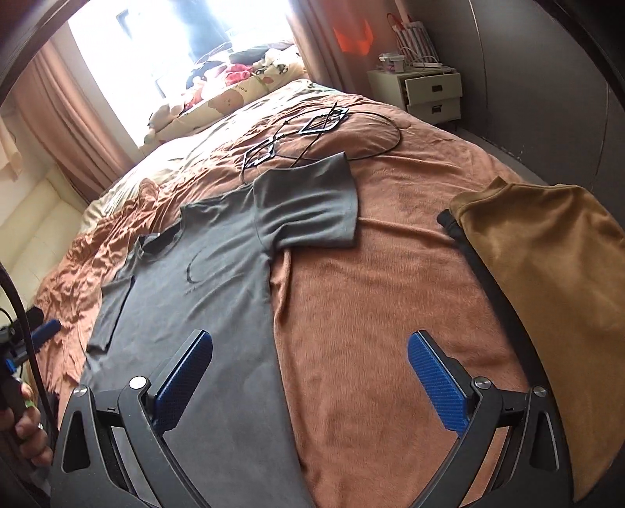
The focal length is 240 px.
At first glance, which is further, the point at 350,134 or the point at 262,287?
the point at 350,134

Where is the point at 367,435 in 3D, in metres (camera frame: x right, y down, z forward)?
(0.042, 0.137, 0.163)

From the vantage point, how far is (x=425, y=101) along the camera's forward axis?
3.536 feet

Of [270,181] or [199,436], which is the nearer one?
[199,436]

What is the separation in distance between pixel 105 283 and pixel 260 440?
66.8cm

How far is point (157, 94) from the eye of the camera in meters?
1.44

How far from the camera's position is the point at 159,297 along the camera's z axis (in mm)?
388

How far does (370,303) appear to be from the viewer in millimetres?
239

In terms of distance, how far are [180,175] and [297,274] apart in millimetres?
729

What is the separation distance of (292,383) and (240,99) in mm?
1435

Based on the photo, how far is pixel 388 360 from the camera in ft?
0.65

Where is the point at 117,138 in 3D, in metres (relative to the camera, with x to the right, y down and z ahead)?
(-1.347, -0.857, 1.141)

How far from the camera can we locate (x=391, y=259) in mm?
261

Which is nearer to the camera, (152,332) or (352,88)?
(152,332)

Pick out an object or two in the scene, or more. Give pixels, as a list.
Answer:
- tan garment [547,293]
- window [164,43]

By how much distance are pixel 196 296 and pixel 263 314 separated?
0.14 m

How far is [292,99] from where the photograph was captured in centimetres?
88.3

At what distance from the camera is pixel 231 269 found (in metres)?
0.34
